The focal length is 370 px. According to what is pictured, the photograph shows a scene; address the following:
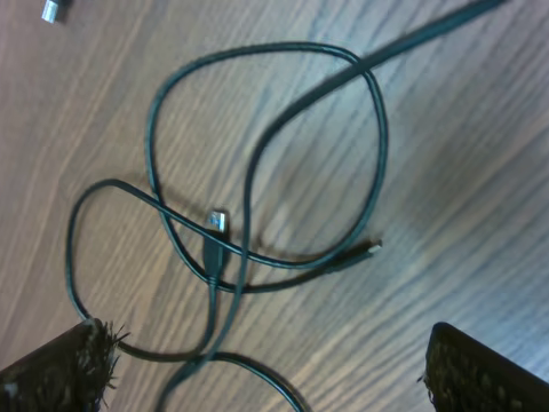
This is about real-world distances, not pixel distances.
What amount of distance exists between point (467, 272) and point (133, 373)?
0.255m

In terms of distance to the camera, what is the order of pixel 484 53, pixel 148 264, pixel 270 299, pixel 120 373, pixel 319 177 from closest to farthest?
1. pixel 484 53
2. pixel 319 177
3. pixel 270 299
4. pixel 148 264
5. pixel 120 373

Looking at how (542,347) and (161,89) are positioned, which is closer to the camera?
(542,347)

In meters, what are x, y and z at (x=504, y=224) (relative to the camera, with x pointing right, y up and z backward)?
(0.116, -0.009, -0.186)

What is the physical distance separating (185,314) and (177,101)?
0.146 metres

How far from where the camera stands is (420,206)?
0.647 ft

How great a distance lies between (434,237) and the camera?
7.81 inches

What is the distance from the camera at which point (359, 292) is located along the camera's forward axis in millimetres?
218

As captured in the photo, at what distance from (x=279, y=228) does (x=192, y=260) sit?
0.068 m

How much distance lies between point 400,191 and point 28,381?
7.03 inches

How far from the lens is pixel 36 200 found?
0.291 metres

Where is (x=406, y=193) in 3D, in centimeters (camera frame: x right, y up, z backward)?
(7.1, 0.6, -19.8)

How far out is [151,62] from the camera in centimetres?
23.3

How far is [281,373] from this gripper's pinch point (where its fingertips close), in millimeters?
171

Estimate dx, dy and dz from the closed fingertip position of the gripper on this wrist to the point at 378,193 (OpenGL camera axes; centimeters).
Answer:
(5.7, 4.1, -10.7)

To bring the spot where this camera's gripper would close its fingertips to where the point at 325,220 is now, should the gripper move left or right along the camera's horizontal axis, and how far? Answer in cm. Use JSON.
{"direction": "right", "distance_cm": 3.0}

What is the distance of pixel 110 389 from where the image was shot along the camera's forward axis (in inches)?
12.07

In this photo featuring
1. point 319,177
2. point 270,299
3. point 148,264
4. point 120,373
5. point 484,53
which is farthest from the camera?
point 120,373

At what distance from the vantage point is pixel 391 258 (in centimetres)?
20.8

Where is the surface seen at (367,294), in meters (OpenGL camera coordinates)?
(0.055, -0.052, -0.217)

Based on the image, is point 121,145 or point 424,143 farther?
point 121,145

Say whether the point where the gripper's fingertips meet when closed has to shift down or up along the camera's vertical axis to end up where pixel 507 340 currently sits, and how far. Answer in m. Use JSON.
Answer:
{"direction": "down", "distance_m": 0.037}

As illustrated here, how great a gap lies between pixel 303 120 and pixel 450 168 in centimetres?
8.1

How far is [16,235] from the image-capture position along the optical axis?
1.008 ft

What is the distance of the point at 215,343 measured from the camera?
0.844 ft

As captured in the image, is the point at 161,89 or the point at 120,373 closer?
the point at 161,89

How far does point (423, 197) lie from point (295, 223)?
73 mm
